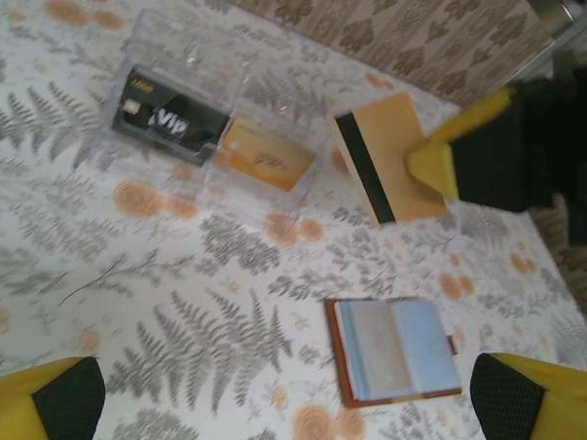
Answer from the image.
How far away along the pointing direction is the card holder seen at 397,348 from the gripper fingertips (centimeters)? 23.0 centimeters.
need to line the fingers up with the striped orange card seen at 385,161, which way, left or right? My answer: right.
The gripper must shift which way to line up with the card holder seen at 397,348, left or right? Right, that's it.
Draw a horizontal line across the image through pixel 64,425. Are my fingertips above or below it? In the image, the fingertips are above pixel 64,425.
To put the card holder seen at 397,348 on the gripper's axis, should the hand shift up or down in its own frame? Move down.
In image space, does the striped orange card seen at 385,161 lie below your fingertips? No.
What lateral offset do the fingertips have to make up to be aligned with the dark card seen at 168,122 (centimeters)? My estimate is 9.9 centimeters left.
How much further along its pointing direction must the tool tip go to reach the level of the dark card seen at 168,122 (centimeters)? 27.1 centimeters.
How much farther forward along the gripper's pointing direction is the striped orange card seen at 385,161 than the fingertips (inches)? Looks like 6.8 inches.
